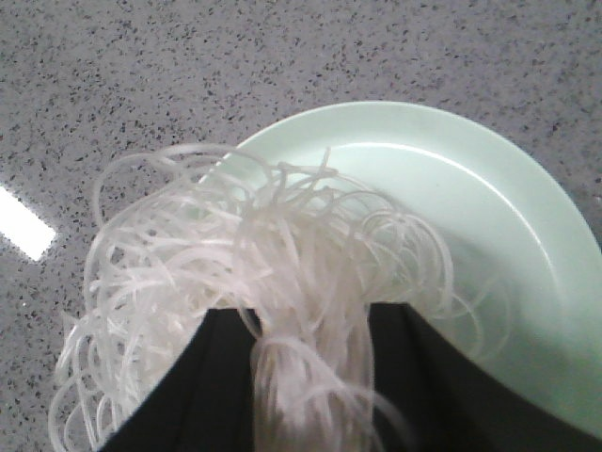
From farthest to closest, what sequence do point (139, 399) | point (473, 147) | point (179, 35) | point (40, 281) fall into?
point (179, 35), point (40, 281), point (473, 147), point (139, 399)

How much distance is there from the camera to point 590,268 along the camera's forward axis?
0.574ft

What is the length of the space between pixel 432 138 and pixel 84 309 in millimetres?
178

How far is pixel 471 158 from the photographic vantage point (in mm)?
198

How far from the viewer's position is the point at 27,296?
228mm

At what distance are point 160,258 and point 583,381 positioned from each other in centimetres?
15.6

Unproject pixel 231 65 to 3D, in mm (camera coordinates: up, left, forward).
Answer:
(77, 34, 240)

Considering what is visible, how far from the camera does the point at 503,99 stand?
21.2 cm

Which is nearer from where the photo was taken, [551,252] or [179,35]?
[551,252]

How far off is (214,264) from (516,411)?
8.6 cm

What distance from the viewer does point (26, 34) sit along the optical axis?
0.895 feet

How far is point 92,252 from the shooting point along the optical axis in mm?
223

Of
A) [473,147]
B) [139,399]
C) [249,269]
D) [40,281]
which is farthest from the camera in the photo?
[40,281]

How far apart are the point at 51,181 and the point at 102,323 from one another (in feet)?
0.30

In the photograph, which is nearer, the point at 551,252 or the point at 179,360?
the point at 179,360

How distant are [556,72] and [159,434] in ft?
0.72

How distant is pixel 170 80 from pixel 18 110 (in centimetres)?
9.0

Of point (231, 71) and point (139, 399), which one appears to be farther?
point (231, 71)

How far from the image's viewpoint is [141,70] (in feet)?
0.82

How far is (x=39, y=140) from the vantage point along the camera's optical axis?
0.25 meters

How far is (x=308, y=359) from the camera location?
10.0cm

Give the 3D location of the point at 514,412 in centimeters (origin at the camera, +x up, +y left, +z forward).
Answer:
(-3.1, -3.4, 7.3)

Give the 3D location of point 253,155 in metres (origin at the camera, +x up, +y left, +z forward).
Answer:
(0.027, 0.020, 0.208)
